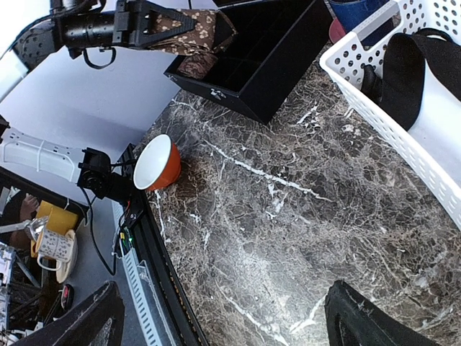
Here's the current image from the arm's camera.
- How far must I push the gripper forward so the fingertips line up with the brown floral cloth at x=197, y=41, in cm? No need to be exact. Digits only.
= 28
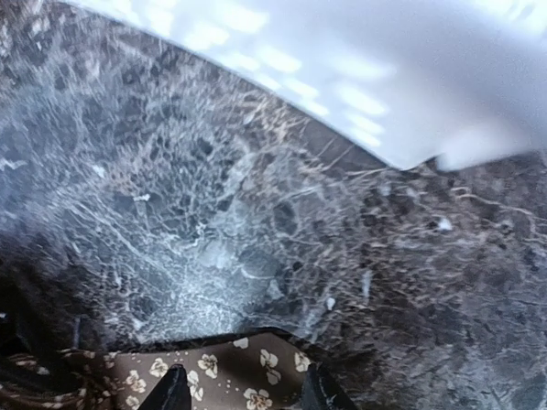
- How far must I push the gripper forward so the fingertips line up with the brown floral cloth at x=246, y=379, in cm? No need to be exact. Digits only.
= 1
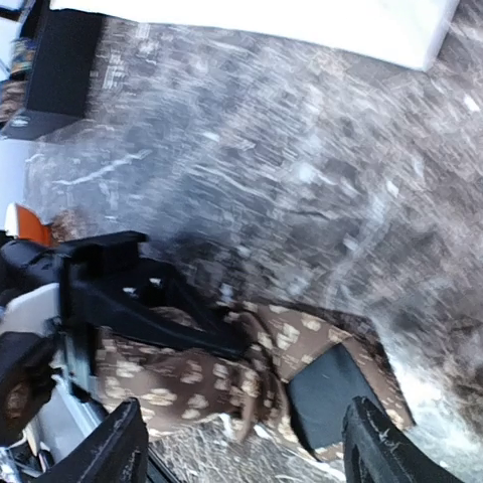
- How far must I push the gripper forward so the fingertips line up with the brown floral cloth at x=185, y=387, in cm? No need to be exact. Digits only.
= 3
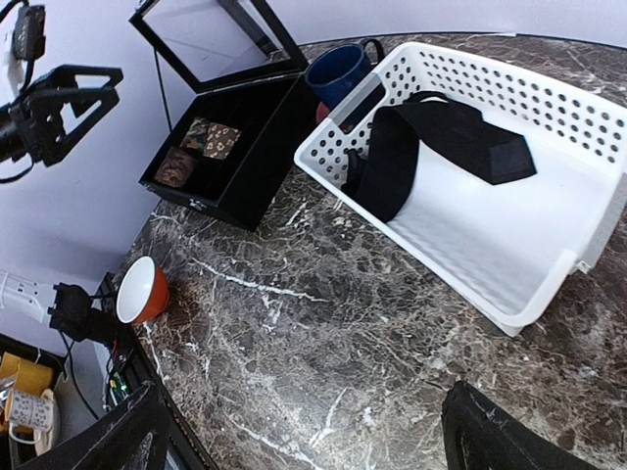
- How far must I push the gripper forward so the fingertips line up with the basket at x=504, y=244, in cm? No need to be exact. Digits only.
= 18
